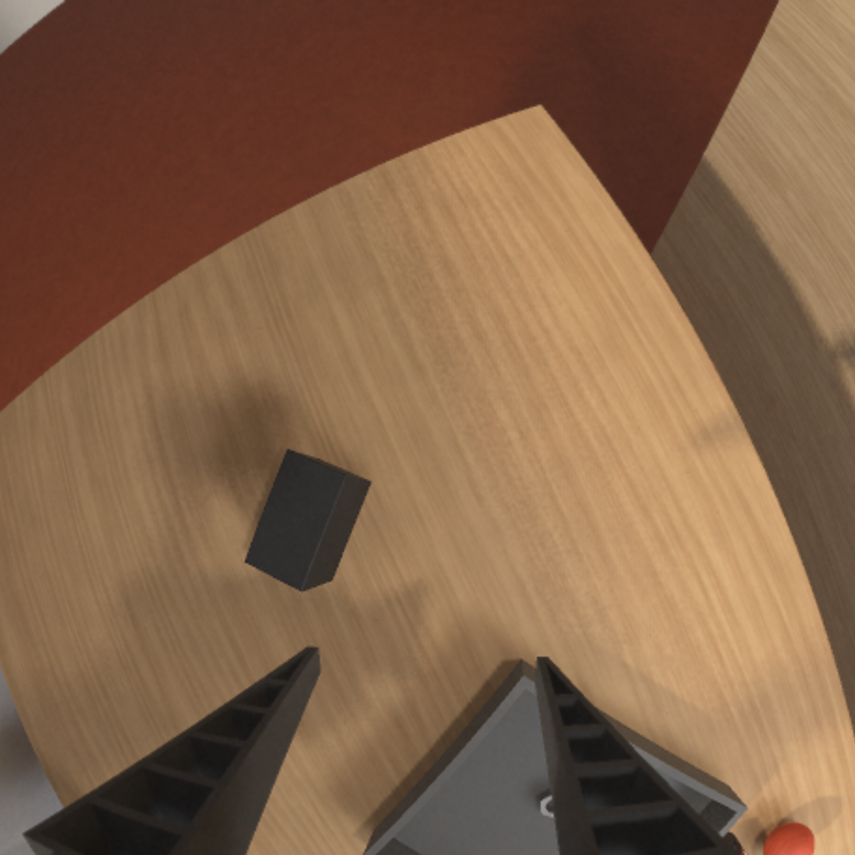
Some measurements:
(1) Horizontal alignment with the tray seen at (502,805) requires moving which way, left or right? Reply in plain English.
Solution: The tray? right.
(2) How should I move — left/right, up/down — so the gripper aims at point (101,485)? A rough figure will do. Reply in plain English.
Solution: Needs 0.29 metres to the left and 0.01 metres up to point at point (101,485).
(3) Is the ball positioned to the left or right of the gripper in this frame? Reply in plain English.
Solution: Should be right.
(4) sideways offset the box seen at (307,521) vs gripper
A rough figure will do. Reply in plain English.
Solution: About 0.08 metres to the left.
(5) L/R offset to point (631,579) from the tips? A rough figure will do. Reply in plain English.
Solution: Probably 0.12 metres to the right.
